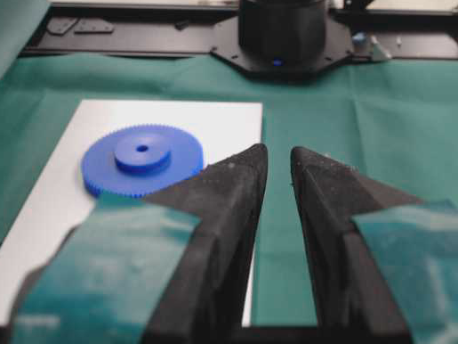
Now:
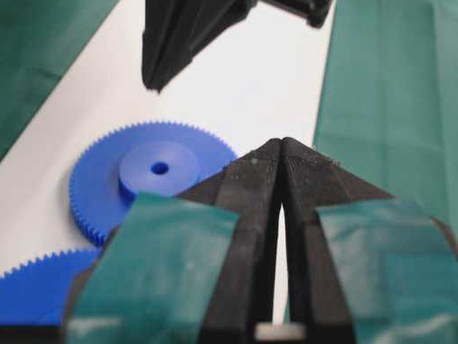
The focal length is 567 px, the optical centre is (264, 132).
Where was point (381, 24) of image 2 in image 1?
[308, 129]
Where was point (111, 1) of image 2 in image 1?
[45, 155]
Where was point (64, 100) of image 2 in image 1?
[4, 269]
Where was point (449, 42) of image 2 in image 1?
[374, 135]
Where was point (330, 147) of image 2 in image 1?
[272, 267]
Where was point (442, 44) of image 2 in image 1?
[367, 138]
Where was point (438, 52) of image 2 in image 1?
[365, 147]
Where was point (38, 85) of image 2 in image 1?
out of view
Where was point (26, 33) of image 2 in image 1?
out of view
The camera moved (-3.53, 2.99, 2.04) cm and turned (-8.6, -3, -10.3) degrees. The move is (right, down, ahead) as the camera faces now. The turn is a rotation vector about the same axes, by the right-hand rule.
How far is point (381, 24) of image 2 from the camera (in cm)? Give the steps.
Same point in image 1: (308, 129)
Lens distortion: small
With the camera's turn undone = (308, 129) rotated by (8.6, 3, 10.3) degrees = (346, 54)
Disparity in x = 346 − 381 = -35 px
Pixels from centre = 346 − 264 = 82 px
Depth = (focal length × move right − pixels from centre × move ahead) / disparity = (567 × (-3.53) − 82 × 2.04) / (-35) = (-2001.51 − 167.28) / (-35) = -2168.79 / (-35) = 62.0 cm
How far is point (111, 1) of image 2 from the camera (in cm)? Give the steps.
Same point in image 1: (45, 155)
Lens distortion: small
With the camera's turn undone = (45, 155) rotated by (8.6, 3, 10.3) degrees = (83, 34)
Disparity in y = 34 − 1 = 33 px
Pixels from centre = 34 − 132 = -98 px
Depth = (focal length × move down − pixels from centre × move ahead) / disparity = (567 × 2.99 − (-98) × 2.04) / 33 = (1695.33 − (-199.92)) / 33 = 1895.25 / 33 = 57.4 cm
